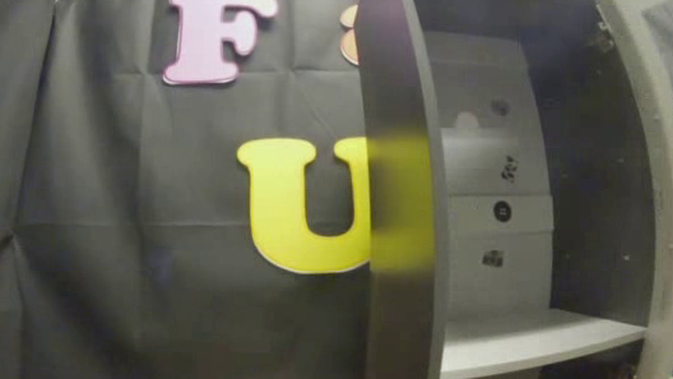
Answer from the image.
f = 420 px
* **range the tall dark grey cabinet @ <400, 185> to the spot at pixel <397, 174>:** 2.4 cm
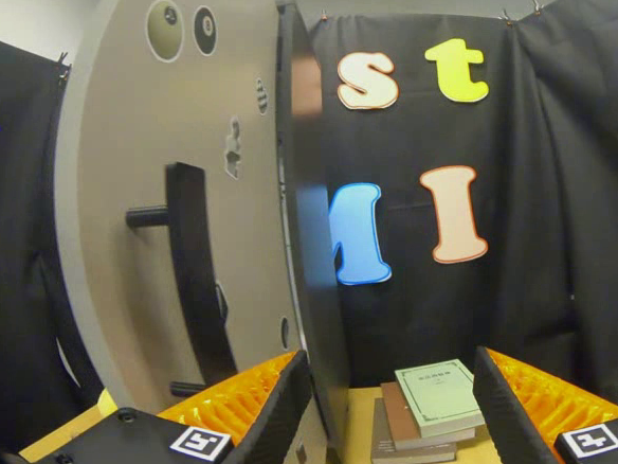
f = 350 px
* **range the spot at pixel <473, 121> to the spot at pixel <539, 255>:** 51.7 cm
